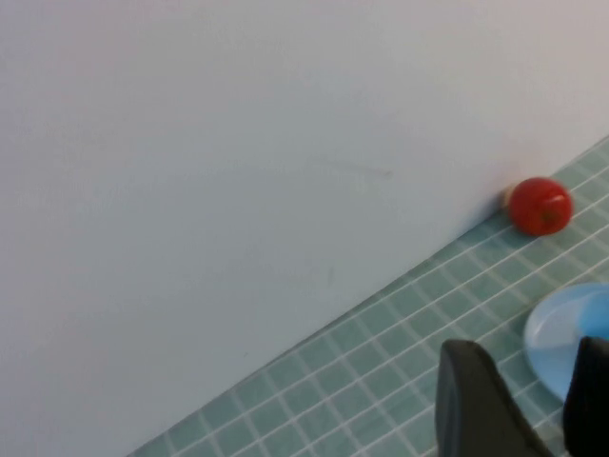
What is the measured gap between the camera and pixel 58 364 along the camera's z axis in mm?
594

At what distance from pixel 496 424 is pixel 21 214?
476 mm

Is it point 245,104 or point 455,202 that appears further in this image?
point 455,202

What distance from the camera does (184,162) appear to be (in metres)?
0.53

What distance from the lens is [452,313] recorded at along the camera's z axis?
2.589 feet

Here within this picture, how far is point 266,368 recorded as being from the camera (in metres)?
0.80

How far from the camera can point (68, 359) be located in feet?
1.96

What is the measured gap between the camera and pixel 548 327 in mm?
724

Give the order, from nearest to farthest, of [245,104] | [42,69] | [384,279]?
[42,69]
[245,104]
[384,279]

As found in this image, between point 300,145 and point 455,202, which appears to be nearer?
point 300,145

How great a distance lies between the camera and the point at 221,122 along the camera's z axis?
0.53 metres

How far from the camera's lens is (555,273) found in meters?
0.80

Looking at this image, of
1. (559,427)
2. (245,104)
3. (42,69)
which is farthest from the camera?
(559,427)

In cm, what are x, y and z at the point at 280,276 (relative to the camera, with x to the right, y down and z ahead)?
(-3.2, 5.0, 69.1)

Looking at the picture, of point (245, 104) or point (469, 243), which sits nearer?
point (245, 104)

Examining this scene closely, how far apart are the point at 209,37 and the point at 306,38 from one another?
0.09 metres

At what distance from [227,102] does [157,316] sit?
25.1cm

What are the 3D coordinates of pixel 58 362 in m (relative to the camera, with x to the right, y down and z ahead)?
(-0.252, 0.130, 0.593)

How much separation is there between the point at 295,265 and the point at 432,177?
0.21m

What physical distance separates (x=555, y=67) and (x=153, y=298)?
566mm

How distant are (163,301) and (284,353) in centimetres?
24.4

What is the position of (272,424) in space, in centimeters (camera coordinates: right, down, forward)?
(-4.3, 24.2, 74.1)

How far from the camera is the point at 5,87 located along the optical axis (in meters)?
0.41
